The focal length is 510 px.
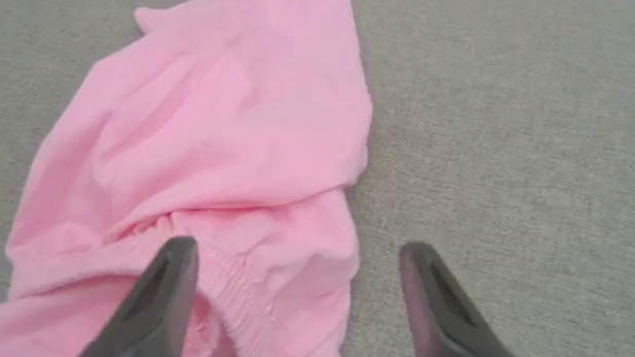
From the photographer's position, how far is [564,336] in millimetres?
179

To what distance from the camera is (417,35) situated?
30.6 centimetres

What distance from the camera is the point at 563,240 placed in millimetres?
204

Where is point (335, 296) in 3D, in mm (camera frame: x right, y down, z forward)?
(6, 42, 180)

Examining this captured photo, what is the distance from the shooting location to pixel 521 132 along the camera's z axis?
244mm

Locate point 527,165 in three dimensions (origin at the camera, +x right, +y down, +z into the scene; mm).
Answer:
(91, -5, 230)

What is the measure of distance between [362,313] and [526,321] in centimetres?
5.7

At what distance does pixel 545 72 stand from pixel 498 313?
14.6cm

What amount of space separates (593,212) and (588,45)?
12.1 cm

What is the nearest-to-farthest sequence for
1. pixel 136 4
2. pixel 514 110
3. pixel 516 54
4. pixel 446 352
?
pixel 446 352 → pixel 514 110 → pixel 516 54 → pixel 136 4

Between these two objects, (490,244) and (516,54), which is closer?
(490,244)

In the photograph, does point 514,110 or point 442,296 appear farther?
point 514,110

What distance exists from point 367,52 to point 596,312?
0.178m

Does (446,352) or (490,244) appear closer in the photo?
(446,352)

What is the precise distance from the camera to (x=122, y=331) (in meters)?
0.078

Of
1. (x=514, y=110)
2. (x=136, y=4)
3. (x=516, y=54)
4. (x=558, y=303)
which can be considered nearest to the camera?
(x=558, y=303)

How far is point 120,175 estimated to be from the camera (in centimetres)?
19.0

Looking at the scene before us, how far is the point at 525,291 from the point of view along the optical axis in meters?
0.190

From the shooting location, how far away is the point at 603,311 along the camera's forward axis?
184 millimetres

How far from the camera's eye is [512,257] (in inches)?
7.88

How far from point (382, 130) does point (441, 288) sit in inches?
6.37

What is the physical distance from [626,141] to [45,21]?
0.360 metres

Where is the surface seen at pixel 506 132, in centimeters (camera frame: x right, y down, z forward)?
(8.7, -2.1, 24.5)
